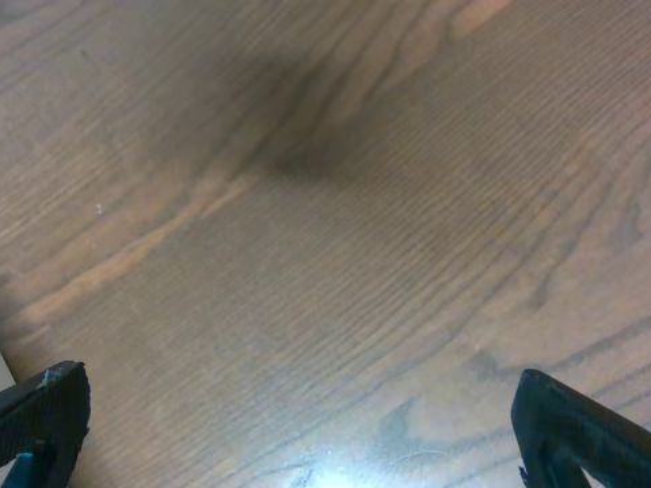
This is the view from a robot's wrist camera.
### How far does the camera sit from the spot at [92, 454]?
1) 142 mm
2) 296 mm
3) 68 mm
2)

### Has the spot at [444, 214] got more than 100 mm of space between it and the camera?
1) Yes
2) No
1)

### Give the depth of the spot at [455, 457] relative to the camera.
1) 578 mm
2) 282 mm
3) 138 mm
2)

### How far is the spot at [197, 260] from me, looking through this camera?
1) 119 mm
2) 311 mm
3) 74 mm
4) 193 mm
2)

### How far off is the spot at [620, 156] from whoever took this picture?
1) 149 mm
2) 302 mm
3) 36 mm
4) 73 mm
2)

